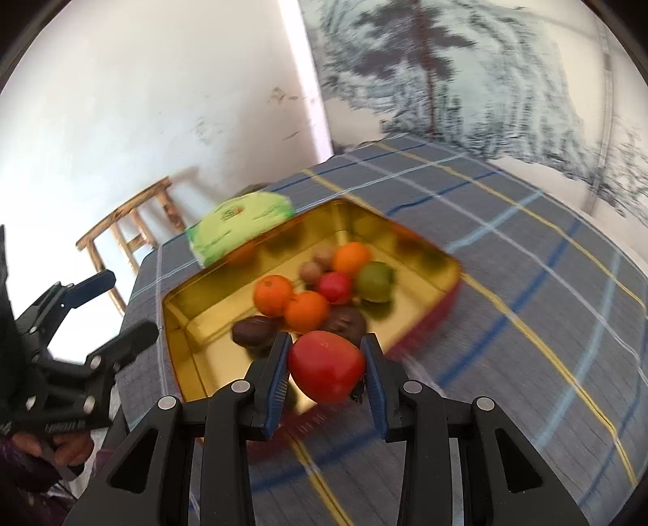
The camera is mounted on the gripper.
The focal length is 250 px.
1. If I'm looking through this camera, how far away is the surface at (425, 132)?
about 616 mm
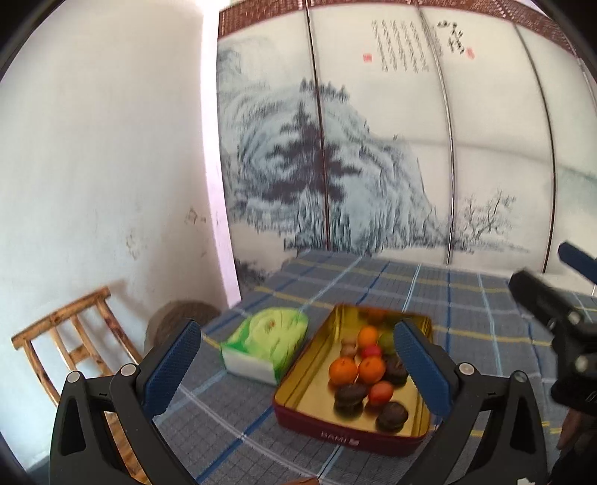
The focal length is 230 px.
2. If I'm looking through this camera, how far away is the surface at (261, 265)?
about 1083 mm
